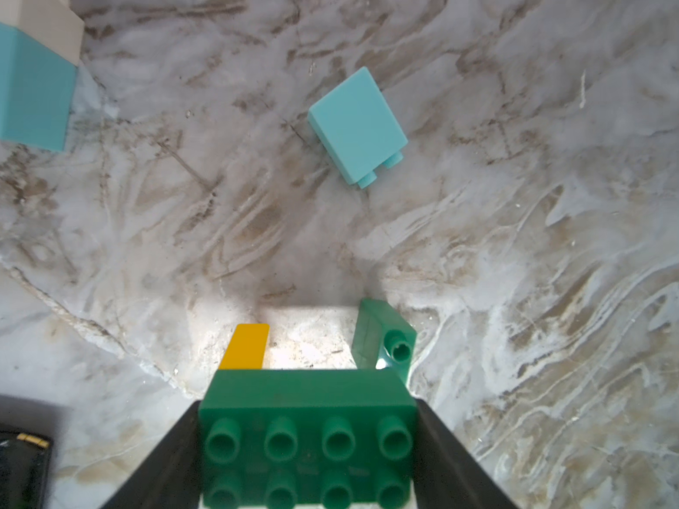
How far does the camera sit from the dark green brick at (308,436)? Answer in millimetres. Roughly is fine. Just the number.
78
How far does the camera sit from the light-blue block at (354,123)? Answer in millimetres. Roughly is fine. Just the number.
135
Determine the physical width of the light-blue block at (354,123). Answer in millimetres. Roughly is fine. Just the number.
34
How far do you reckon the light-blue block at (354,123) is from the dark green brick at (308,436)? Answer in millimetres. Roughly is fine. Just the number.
118
